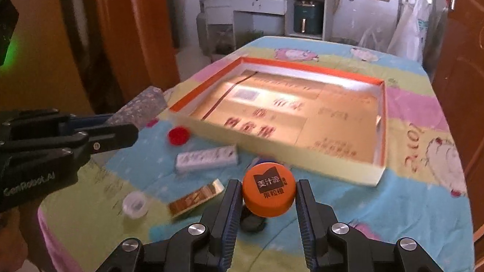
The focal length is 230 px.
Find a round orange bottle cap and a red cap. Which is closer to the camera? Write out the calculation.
Round orange bottle cap: at (269, 186), depth ≈ 11.5 cm
Red cap: at (178, 135), depth ≈ 29.6 cm
Depths: 11.5 < 29.6
Closer to the camera: round orange bottle cap
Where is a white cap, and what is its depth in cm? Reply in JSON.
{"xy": [135, 203], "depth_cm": 20.9}
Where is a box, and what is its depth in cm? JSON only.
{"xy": [316, 119], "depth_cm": 32.2}
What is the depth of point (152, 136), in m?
0.31
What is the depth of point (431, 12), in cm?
118.6
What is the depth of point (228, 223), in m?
0.08
